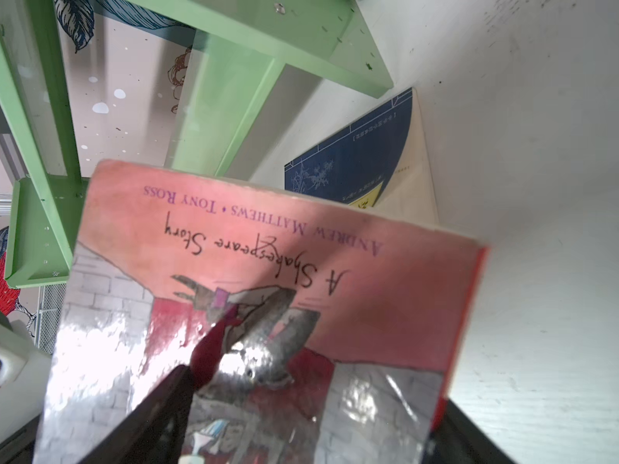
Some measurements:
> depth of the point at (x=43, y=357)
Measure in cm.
around 14.2 cm
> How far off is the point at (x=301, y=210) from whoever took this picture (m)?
around 0.077 m
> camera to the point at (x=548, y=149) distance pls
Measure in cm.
around 17.0 cm
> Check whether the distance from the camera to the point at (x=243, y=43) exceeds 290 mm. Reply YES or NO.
NO
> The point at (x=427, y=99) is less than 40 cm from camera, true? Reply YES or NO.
YES
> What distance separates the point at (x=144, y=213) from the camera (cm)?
around 8.2 cm
